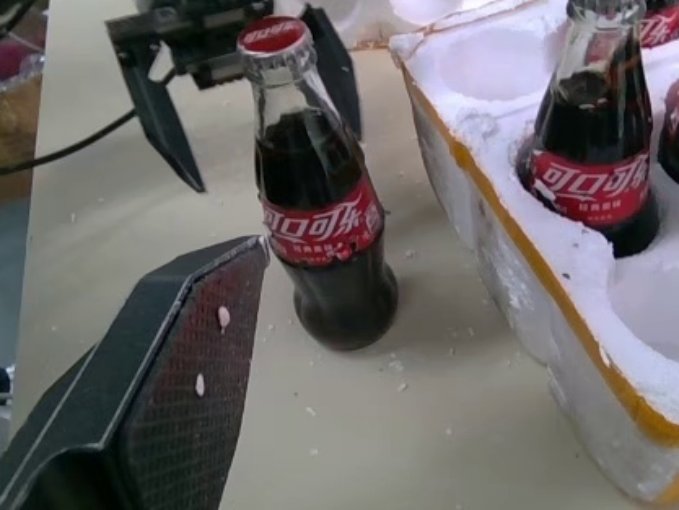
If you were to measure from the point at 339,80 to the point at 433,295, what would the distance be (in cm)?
13.1

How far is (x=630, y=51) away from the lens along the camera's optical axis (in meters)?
0.220

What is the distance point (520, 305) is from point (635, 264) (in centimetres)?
5.6

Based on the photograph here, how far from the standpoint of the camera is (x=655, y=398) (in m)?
0.195

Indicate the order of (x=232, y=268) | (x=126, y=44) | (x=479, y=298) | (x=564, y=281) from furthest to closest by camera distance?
(x=479, y=298)
(x=126, y=44)
(x=564, y=281)
(x=232, y=268)

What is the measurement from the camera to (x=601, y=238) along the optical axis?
0.793 ft

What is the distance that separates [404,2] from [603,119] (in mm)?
294

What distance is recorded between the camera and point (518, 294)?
0.955 ft

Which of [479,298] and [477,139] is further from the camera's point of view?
[479,298]

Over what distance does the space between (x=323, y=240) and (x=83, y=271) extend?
21.8cm

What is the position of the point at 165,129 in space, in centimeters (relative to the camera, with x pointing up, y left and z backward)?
(5.9, 8.0, -30.3)

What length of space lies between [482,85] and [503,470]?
0.201 m

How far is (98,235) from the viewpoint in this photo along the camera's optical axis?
449 mm

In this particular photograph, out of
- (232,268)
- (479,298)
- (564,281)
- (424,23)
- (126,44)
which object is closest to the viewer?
(232,268)

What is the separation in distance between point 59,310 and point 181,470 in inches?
14.79

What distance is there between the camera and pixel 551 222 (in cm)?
24.9

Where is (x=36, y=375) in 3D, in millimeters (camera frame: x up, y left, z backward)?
(-69, 173, -386)

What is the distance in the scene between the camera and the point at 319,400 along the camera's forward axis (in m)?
0.339

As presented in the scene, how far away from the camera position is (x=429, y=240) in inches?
15.34

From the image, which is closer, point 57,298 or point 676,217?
point 676,217

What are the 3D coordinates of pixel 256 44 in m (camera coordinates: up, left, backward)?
(0.078, 0.031, -0.239)

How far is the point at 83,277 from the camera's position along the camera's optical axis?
0.426 meters

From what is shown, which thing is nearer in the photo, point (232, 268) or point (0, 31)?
point (232, 268)
